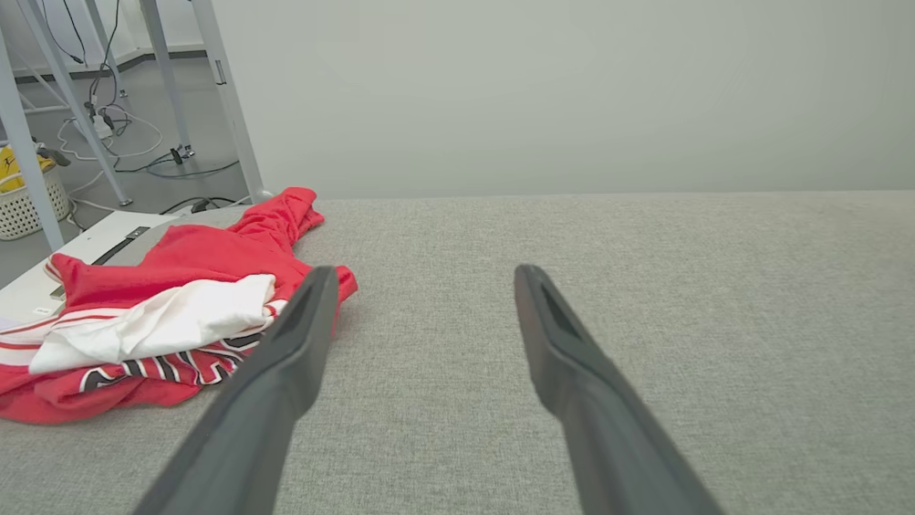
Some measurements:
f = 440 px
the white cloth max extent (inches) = 5.6
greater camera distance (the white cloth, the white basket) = white basket
